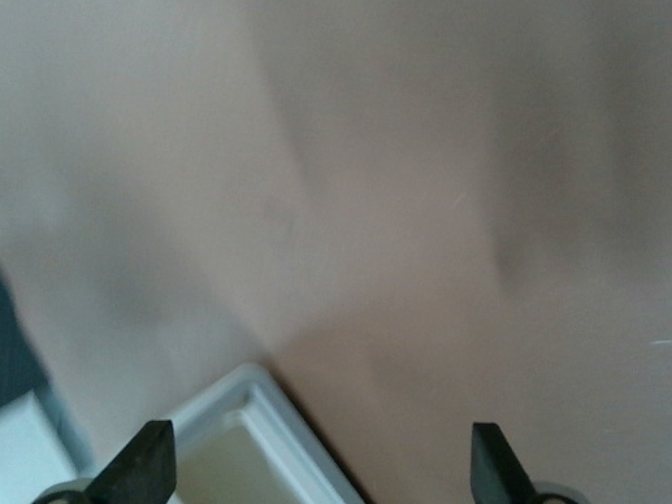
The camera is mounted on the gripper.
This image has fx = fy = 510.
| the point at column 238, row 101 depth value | 10 inches |
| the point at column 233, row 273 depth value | 12 inches |
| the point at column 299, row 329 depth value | 11 inches |
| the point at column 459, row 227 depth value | 8 inches |
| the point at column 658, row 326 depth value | 6 inches |
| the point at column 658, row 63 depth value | 5 inches |
